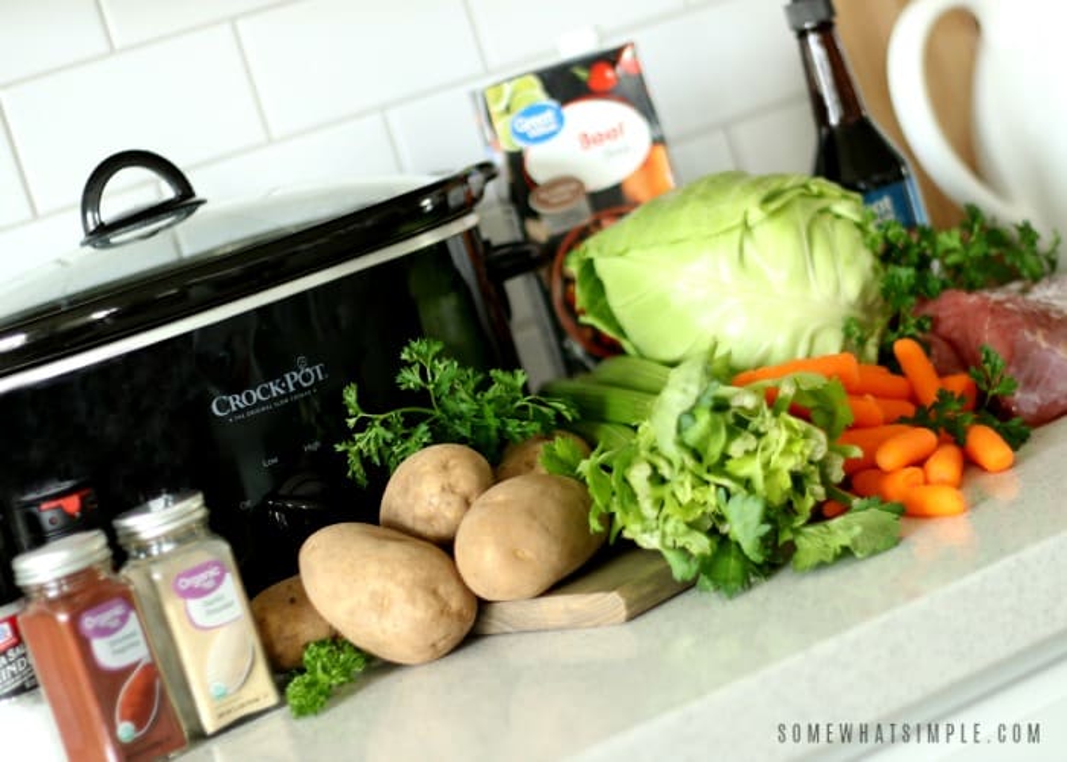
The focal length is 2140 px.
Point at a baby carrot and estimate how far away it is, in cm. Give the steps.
Position in the image: (807, 366)
Edges: (733, 377), (858, 364)
Size in the image = √((858 − 733)² + (377 − 364)²) = 126 px
True size ≈ 6.8 cm
Depth = focal length × true size / size in the image = 2140 × 6.8 / 126 = 115.5 cm
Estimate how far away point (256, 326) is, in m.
1.137
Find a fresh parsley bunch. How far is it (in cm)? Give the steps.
Position in the image: (445, 412)
Edges: (336, 445), (567, 403)
Size in the image = √((567 − 336)² + (445 − 403)²) = 235 px
True size ≈ 13.0 cm
Depth = focal length × true size / size in the image = 2140 × 13.0 / 235 = 118.4 cm
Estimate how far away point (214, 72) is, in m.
1.411
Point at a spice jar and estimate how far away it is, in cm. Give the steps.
Position in the image: (197, 611)
Edges: (154, 502), (237, 718)
Size in the image = √((237 − 154)² + (718 − 502)²) = 231 px
True size ≈ 11.5 cm
Depth = focal length × true size / size in the image = 2140 × 11.5 / 231 = 106.5 cm
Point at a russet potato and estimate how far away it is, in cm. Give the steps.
Position in the image: (387, 592)
Edges: (301, 546), (467, 633)
Size in the image = √((467 − 301)² + (633 − 546)²) = 187 px
True size ≈ 9.4 cm
Depth = focal length × true size / size in the image = 2140 × 9.4 / 187 = 107.6 cm
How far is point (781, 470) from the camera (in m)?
1.029
